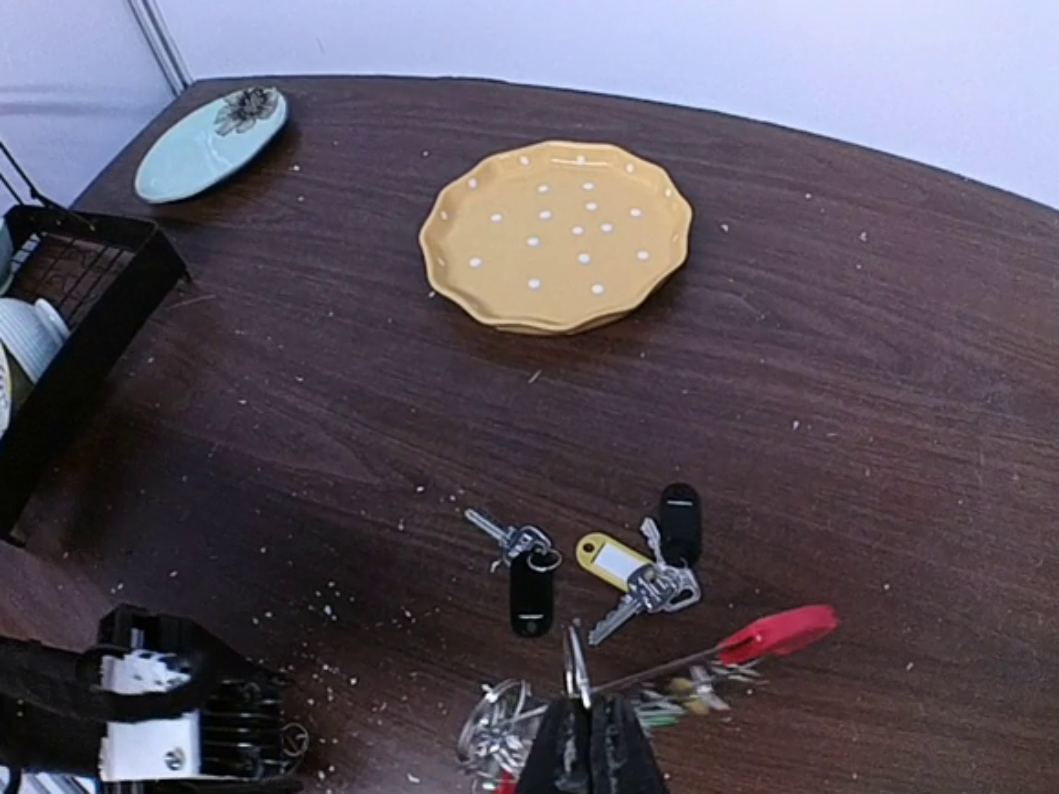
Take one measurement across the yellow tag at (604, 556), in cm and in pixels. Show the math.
Physical size ≈ 3.4 cm
Edge pixels: (578, 542), (632, 573)
Size in pixels = √((632 - 578)² + (573 - 542)²) = 62 px
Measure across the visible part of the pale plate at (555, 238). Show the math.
Physical size ≈ 19.3 cm
Edge pixels: (419, 237), (686, 237)
Size in pixels = 686 - 419 = 267 px
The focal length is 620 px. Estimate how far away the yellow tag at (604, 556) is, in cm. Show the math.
Depth = focal length · physical size / size in pixels = 620 · 3.4 / 62 = 34.0 cm
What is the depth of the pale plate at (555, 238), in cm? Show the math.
Depth = focal length · physical size / size in pixels = 620 · 19.3 / 267 = 44.8 cm
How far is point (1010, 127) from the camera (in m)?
0.429
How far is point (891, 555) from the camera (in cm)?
31.5
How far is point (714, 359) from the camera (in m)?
0.392
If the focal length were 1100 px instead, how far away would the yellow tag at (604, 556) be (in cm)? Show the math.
Depth = focal length · physical size / size in pixels = 1100 · 3.4 / 62 = 60.3 cm
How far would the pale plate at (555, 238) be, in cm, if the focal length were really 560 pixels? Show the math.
Depth = focal length · physical size / size in pixels = 560 · 19.3 / 267 = 40.5 cm
